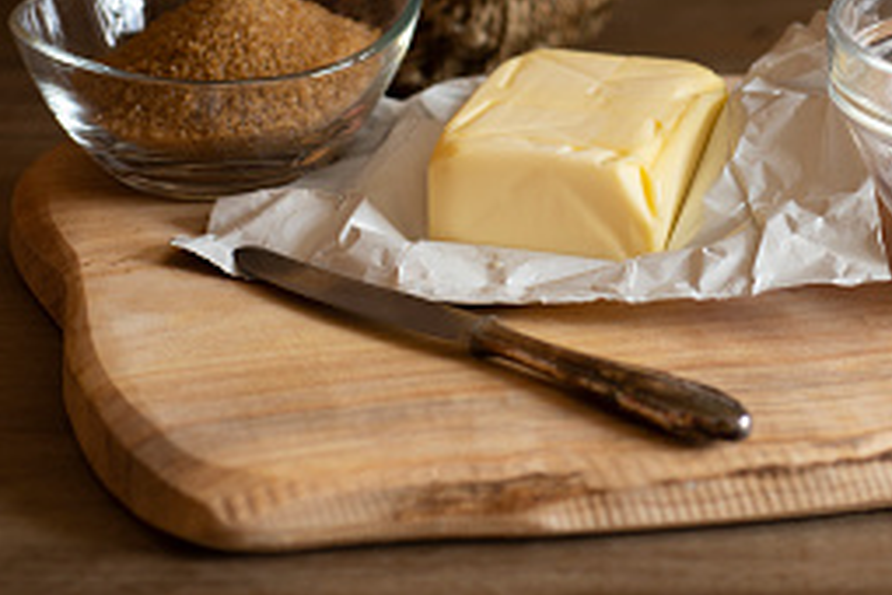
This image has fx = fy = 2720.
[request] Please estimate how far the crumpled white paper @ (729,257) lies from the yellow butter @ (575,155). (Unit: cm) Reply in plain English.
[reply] ~6.2 cm
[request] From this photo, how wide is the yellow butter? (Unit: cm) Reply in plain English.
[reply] About 7.2 cm, judging by the image.
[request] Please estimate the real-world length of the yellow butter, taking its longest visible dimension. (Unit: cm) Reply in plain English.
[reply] Around 10.3 cm long.
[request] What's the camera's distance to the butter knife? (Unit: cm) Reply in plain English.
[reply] 85.9 cm, roughly.
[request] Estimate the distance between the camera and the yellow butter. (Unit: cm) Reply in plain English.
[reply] Roughly 91.5 cm.
